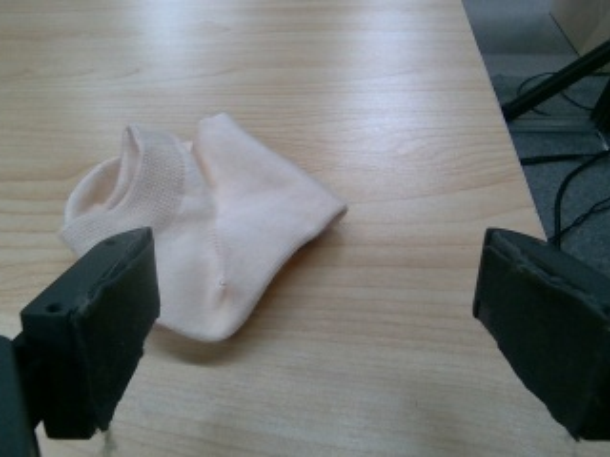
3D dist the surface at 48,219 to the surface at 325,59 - 7 inches
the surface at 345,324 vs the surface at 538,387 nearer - The surface at 538,387
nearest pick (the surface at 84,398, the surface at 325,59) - The surface at 84,398
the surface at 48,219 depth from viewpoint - 7 inches
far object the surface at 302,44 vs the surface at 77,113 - The surface at 302,44
